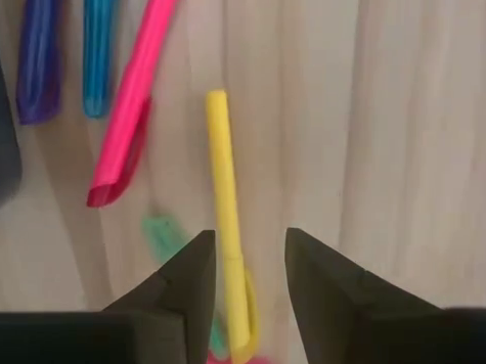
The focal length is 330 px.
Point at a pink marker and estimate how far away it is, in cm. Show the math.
Position in the image: (129, 117)
Edges: (114, 98), (150, 108)
Apparent size = √((150 − 114)² + (108 − 98)²) = 37 px
Actual size ≈ 1.5 cm
Distance = focal length × actual size / apparent size = 330 × 1.5 / 37 = 13.4 cm
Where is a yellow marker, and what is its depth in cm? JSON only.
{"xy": [238, 287], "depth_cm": 16.1}
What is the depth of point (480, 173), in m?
0.158
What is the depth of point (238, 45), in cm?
14.3
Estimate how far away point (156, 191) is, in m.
0.158
